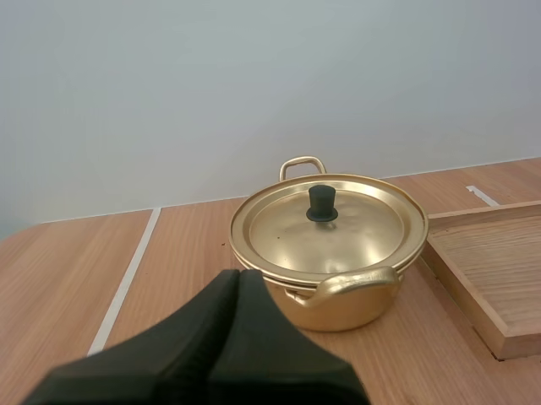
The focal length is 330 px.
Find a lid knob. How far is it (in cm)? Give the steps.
Location: (322, 211)
Opposite edges: (322, 185), (322, 221)
Span in the image = 221 − 185 = 36 px
True span ≈ 3.1 cm
Depth = focal length × true span ÷ span in the image = 330 × 3.1 ÷ 36 = 28.4 cm
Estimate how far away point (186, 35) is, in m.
0.389
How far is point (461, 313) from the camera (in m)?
0.273
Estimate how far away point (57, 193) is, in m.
0.477
